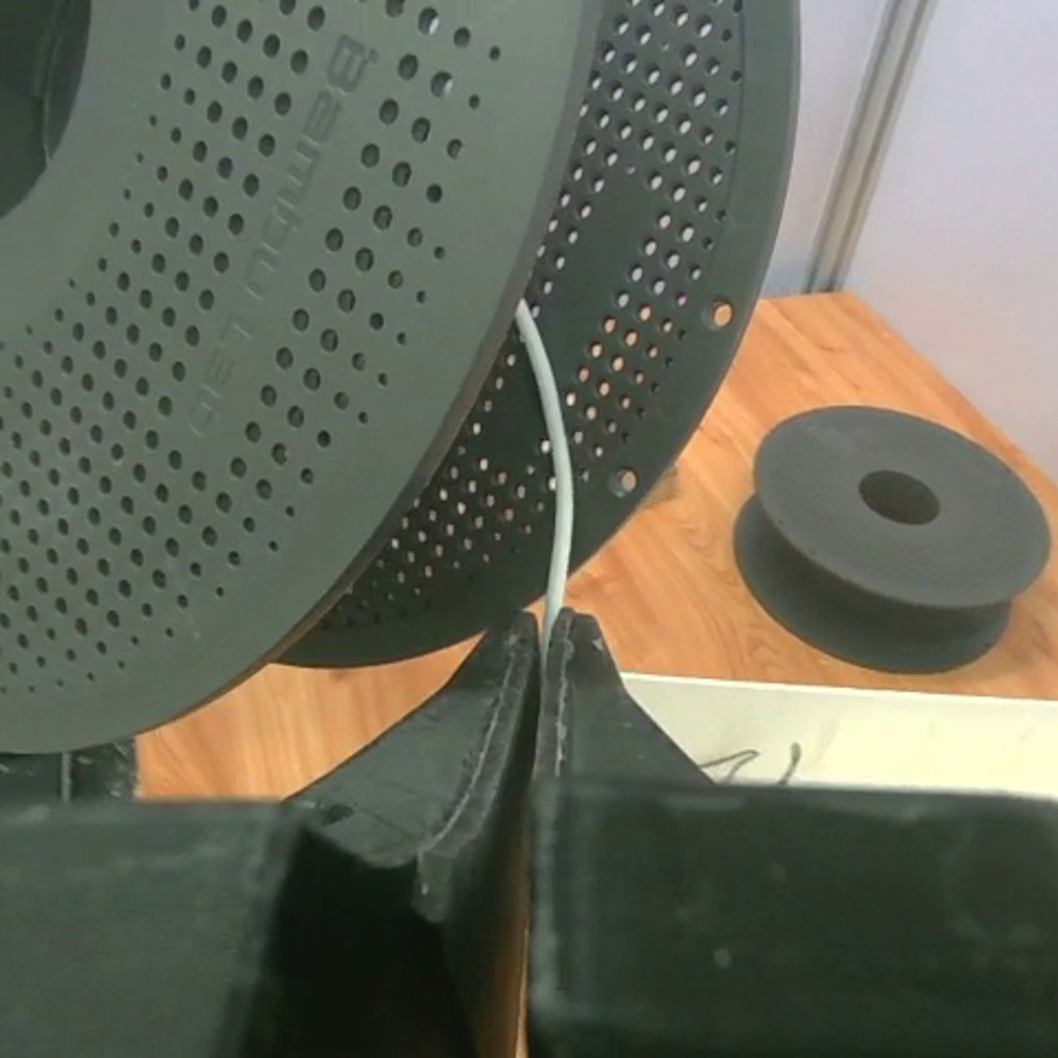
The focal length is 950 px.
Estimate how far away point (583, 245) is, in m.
0.149
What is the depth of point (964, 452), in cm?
67.4
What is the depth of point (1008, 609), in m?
0.651
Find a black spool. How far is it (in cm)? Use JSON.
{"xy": [889, 519], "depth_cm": 65.9}
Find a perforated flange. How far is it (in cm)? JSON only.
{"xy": [98, 247], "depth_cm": 11.5}
